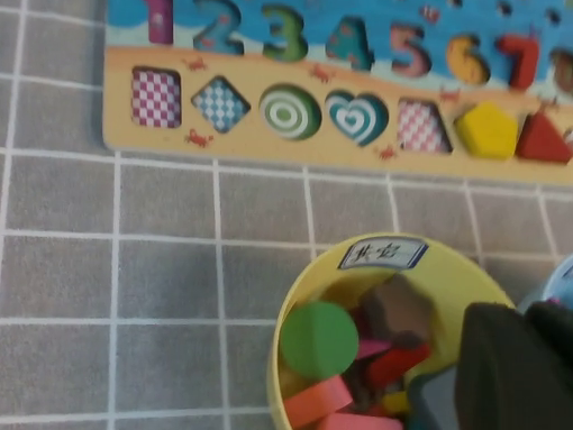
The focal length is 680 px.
How far is the bowl @ (292, 292) located from pixel (347, 248)?
Answer:
3.5 cm
The pentagon @ (487, 129) is how far from the camera?
Answer:
About 38.1 cm from the camera.
What's the difference between how far pixel (154, 213) is and how far the bowl @ (292, 292) is from the camera?
Answer:
4.4 cm more distance.
Which is the more faraway one, pixel (98, 74) or pixel (296, 341)?
Answer:
Pixel (98, 74) is the farther one.
what is distance of pixel (58, 336) to the camera
Answer:
27.4 cm, roughly.
What is the depth value of pixel (138, 308)?
Answer:
The camera is 28.9 cm from pixel (138, 308).
Tell me how far into the scene pixel (276, 409) sits, measured from the camera.
Answer:
Depth: 25.2 cm.
